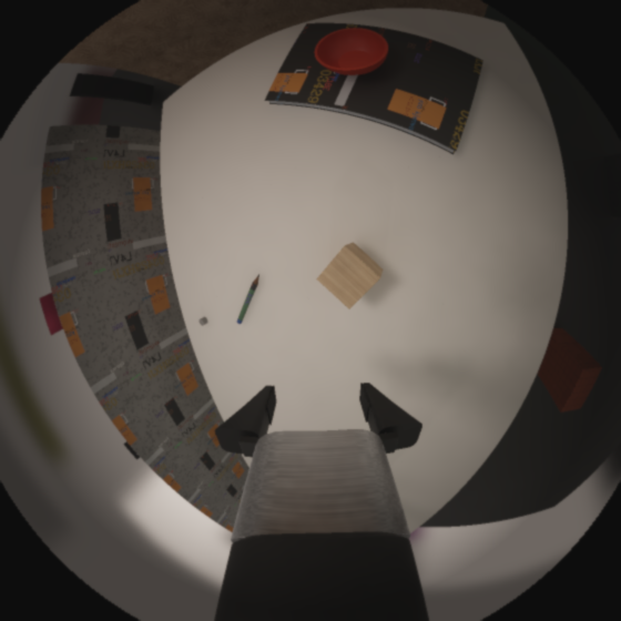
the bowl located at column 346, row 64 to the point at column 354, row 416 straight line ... 0.520 metres
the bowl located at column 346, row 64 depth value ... 0.140 metres
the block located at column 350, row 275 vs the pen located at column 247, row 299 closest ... the block
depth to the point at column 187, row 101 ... 0.234 metres
